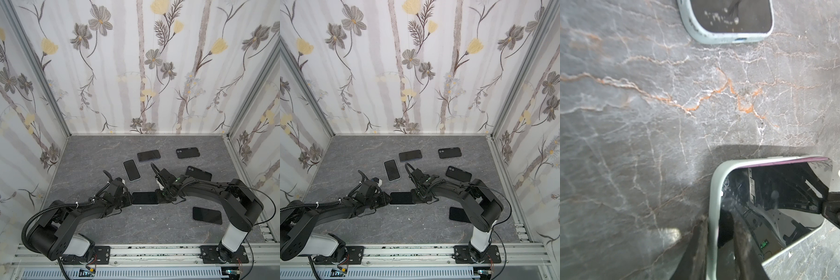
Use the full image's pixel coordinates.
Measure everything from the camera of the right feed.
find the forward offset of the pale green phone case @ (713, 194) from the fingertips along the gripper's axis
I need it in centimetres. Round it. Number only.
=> 1
